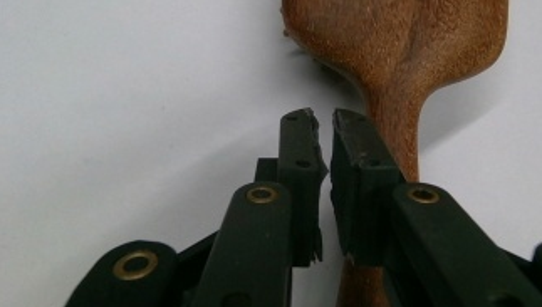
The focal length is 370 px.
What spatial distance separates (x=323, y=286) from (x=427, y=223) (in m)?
0.073

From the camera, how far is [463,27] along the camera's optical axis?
0.115 m

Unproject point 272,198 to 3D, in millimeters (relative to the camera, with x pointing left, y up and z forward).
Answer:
(0, -9, 70)

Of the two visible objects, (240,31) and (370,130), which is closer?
(370,130)

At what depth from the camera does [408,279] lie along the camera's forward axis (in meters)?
0.067

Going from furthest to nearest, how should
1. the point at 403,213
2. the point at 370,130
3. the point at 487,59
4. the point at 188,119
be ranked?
the point at 188,119, the point at 487,59, the point at 370,130, the point at 403,213

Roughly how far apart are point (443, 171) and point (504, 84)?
0.052m

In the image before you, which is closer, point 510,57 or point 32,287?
point 32,287

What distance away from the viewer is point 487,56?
0.389ft

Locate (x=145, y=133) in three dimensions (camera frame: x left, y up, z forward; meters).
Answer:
(0.047, 0.008, 0.142)

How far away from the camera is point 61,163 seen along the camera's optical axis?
0.138 metres

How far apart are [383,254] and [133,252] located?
4.9 centimetres

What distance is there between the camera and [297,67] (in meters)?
0.152

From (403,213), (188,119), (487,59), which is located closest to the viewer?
(403,213)

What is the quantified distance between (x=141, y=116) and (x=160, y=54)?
0.028 metres

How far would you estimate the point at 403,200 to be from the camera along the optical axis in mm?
69

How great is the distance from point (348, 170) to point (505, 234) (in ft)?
0.310

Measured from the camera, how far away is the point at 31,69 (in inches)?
5.87

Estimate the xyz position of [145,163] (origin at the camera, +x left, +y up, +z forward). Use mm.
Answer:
(46, -4, 139)

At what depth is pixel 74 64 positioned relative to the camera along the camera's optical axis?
0.493 feet

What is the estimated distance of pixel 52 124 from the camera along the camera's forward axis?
0.467ft

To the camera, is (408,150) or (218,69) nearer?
(408,150)

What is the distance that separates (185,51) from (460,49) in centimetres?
10.6
